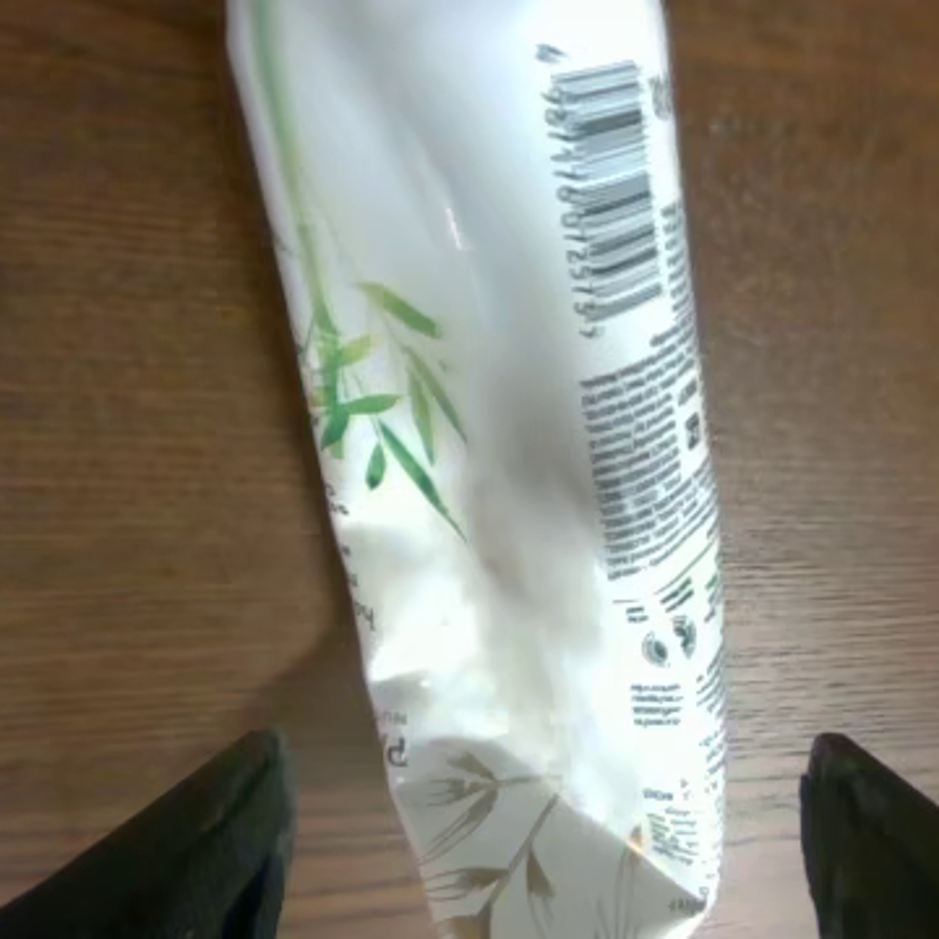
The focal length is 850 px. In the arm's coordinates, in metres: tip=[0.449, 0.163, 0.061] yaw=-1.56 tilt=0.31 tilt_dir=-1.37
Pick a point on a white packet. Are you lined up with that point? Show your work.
White packet: pixel (465, 131)
Where the gripper would land: (468, 609)
Gap right in the picture ~ -0.001 m
Gap up in the picture ~ 0.068 m
Picture right, in the arm's axes = (cos(yaw), sin(yaw)) = (cos(-1.56), sin(-1.56)) = (0.011, -1.000)
Picture up, in the arm's axes = (-sin(yaw), cos(yaw)) = (1.000, 0.011)
Move = gap right * picture right + gap up * picture up = -0.001 * (0.011, -1.000) + 0.068 * (1.000, 0.011) = (0.068, 0.002) m
Goal = tip + move = (0.449, 0.163) + (0.068, 0.002) = (0.517, 0.165) m
Length of the move = sqrt(0.068**2 + 0.002**2) = 0.068 m
Lined up (within 0.02 m)? 0.068 >= 0.02, so no
